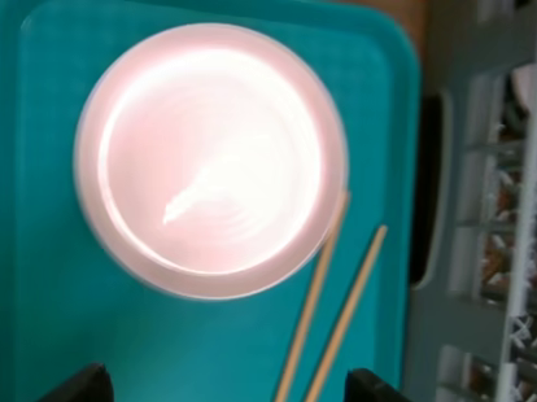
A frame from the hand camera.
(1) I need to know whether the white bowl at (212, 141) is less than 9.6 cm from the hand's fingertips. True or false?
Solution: false
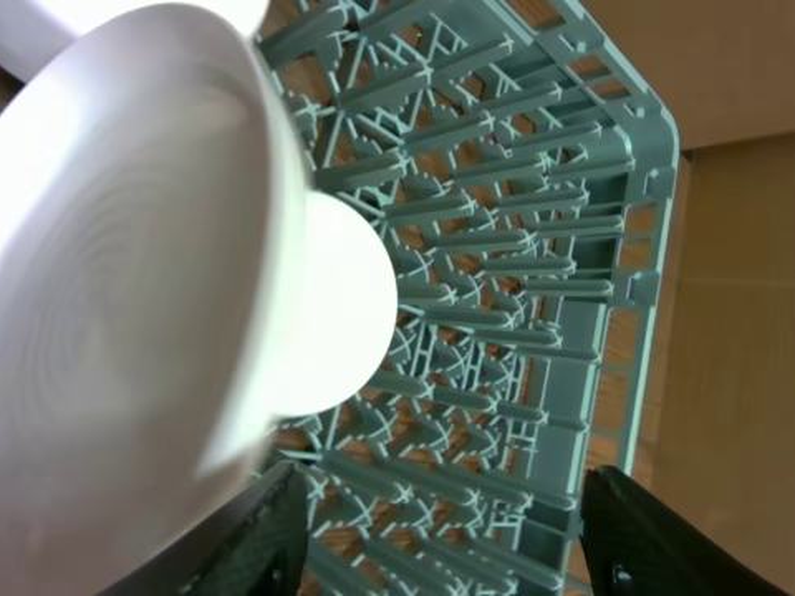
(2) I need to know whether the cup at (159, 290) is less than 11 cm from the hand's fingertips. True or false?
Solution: true
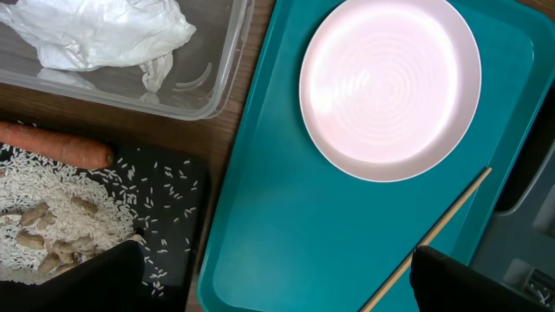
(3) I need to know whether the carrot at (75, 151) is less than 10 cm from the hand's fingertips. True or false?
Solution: false
